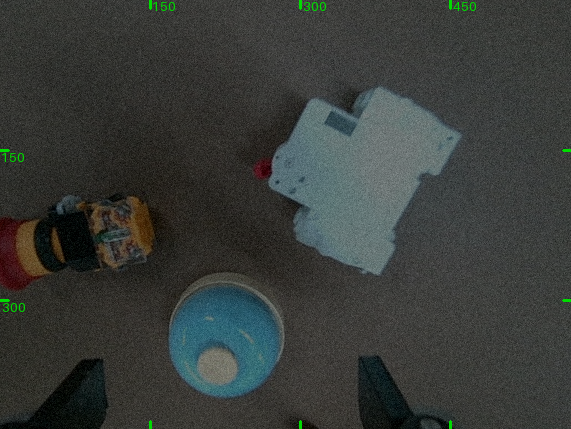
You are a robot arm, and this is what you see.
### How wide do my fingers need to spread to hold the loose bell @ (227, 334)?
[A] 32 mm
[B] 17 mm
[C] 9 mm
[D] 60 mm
[D]

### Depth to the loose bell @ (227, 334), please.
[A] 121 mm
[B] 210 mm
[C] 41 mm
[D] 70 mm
[B]

